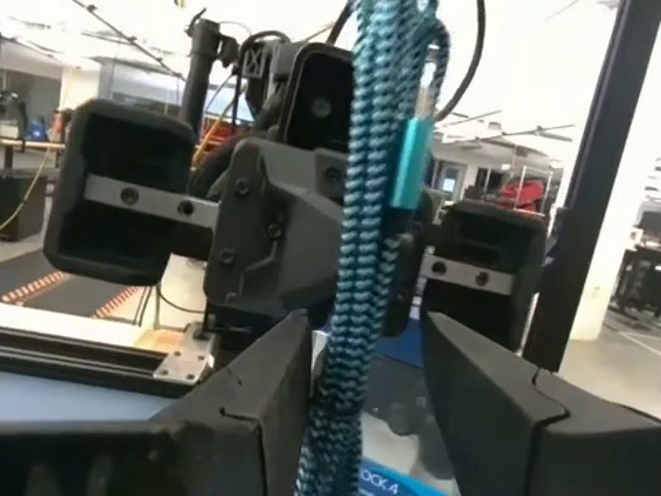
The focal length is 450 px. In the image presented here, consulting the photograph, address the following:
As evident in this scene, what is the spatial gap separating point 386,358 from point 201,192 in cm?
25.8

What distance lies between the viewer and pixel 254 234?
149 mm

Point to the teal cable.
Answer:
(360, 234)

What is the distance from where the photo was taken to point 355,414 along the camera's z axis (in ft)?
0.306

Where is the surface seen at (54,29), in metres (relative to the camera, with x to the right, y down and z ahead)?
(-2.819, -2.228, 4.513)

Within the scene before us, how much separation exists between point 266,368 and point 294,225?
0.064 meters

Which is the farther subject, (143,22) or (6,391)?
(143,22)

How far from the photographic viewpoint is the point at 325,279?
116 mm

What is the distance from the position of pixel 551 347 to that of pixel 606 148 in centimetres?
22.2

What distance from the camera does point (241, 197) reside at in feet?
0.487

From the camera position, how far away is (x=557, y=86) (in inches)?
161.28

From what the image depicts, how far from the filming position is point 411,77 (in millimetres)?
83

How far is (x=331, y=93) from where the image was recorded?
0.621ft

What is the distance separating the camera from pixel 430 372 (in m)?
0.099

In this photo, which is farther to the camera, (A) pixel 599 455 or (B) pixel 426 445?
(B) pixel 426 445

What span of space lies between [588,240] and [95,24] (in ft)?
17.608

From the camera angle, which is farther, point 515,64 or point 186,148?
point 515,64

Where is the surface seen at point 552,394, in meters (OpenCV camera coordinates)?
(0.033, 0.022, 0.065)
